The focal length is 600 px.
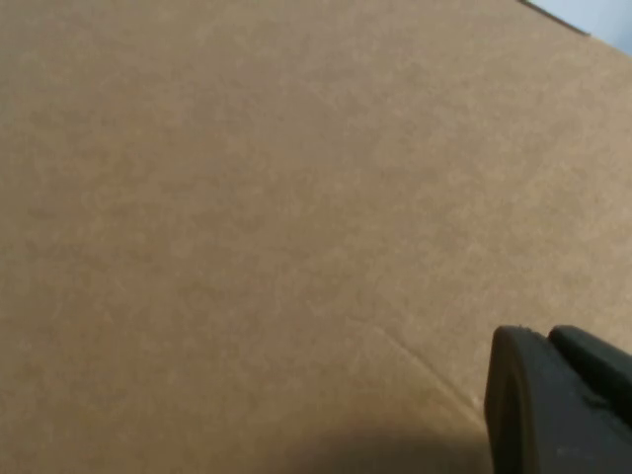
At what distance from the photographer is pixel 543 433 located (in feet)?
0.258

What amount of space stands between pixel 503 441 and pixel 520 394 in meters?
0.018

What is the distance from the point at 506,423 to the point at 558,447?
0.099ft

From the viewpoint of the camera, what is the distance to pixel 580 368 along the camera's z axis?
99 millimetres

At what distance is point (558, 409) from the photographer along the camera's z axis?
85 mm

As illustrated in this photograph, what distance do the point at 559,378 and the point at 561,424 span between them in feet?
0.046

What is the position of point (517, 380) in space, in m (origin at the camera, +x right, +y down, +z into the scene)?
(0.033, 0.022, 0.096)

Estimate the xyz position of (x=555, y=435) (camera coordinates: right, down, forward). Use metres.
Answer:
(0.032, 0.025, 0.078)

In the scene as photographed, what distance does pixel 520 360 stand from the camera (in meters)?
0.099

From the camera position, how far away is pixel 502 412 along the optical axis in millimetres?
107

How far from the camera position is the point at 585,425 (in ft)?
0.265

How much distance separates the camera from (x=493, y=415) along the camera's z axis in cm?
11.5

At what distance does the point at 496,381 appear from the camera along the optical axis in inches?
4.43

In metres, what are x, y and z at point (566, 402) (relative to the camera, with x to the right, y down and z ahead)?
(0.037, 0.023, 0.087)

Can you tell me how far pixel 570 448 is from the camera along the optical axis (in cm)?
7.5
